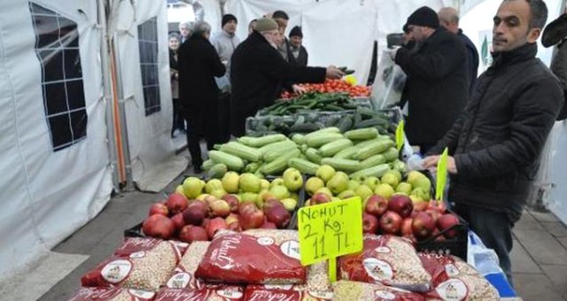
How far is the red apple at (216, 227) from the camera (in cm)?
192.8
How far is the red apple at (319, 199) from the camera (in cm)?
212.3
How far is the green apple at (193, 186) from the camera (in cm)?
235.7
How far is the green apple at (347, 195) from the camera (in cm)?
232.7
